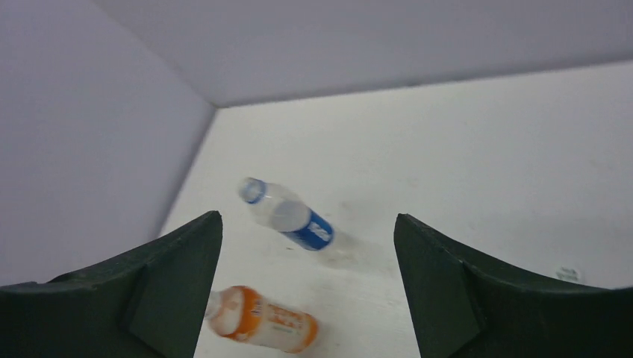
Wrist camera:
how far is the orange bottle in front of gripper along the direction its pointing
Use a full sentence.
To be level with the orange bottle, the gripper must still advance 3.2 centimeters.
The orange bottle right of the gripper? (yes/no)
No.
